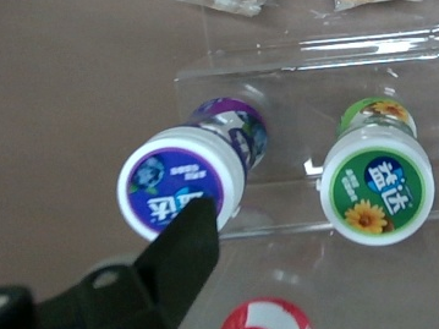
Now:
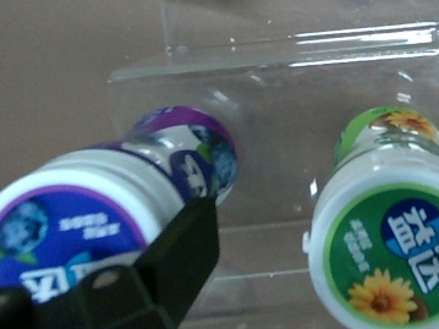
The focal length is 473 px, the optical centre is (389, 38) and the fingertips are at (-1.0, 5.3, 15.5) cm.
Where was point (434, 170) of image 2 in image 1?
[398, 140]
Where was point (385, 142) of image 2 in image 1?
[370, 122]
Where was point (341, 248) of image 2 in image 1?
[340, 187]
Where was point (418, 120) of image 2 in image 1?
[395, 107]
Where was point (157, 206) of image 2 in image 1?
[227, 161]
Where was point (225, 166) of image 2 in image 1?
[260, 139]
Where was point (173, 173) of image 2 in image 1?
[232, 142]
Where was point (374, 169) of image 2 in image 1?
[362, 138]
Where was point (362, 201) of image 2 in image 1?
[352, 158]
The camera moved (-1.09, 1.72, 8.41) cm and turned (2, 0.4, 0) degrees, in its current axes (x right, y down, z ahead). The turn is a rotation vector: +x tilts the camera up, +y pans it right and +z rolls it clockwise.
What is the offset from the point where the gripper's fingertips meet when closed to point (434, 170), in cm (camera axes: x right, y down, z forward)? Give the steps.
Same point in image 1: (398, 140)
Lens distortion: small
Without the rotation = (398, 140) rotated by (-2, -0.4, 0) degrees = (395, 157)
Parallax in x = 395 - 434 = -39 px
Pixels from centre = 395 - 389 = 6 px
Depth = (focal length * move right - pixels from centre * move ahead) / parallax = (473 * (-1.09) - 6 * 8.41) / (-39) = (-515.57 - 50.46) / (-39) = -566.03 / (-39) = 14.5 cm
Right of the camera = (x - centre x) * depth / focal length = (434 - 389) * 14.5 / 473 = 1.4 cm
Down from the camera = (y - centre y) * depth / focal length = (170 - 38) * 14.5 / 473 = 4.0 cm
Offset = (right, down, depth) - fingertips = (1.4, 4.0, 14.5) - (-1.0, 5.3, 15.5) = (2.4, -1.3, -1.0) cm
Between the fingers? maybe
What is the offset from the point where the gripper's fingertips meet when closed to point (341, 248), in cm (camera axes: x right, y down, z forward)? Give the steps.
Same point in image 1: (340, 187)
Lens distortion: small
Without the rotation = (340, 187) rotated by (-2, -0.4, 0) degrees = (336, 205)
Parallax in y = 205 - 248 = -43 px
Pixels from centre = 205 - 38 = 167 px
Depth = (focal length * move down - pixels from centre * move ahead) / parallax = (473 * 1.72 - 167 * 8.41) / (-43) = (813.56 - 1404.47) / (-43) = -590.91 / (-43) = 13.7 cm
Right of the camera = (x - centre x) * depth / focal length = (341 - 389) * 13.7 / 473 = -1.4 cm
Down from the camera = (y - centre y) * depth / focal length = (248 - 38) * 13.7 / 473 = 6.1 cm
Offset = (right, down, depth) - fingertips = (-1.4, 6.1, 13.7) - (-1.0, 5.3, 15.5) = (-0.4, 0.8, -1.8) cm
Between the fingers? yes
